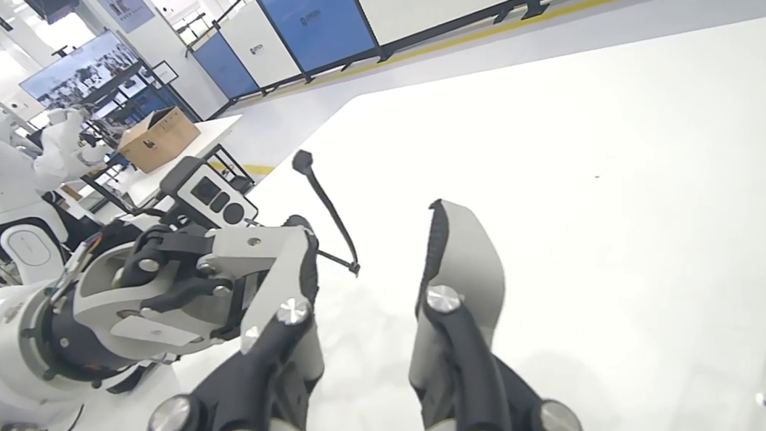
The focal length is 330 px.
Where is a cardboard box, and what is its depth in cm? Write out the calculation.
Pixel: (153, 141)
Endpoints: (128, 160), (187, 119)
Apparent span = √((187 - 128)² + (160 - 119)²) = 72 px
Real span ≈ 35.3 cm
Depth = focal length × real span / apparent span = 330 × 35.3 / 72 = 161.8 cm
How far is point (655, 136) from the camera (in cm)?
26.7
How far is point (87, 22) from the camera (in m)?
3.838
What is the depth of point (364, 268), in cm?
33.3
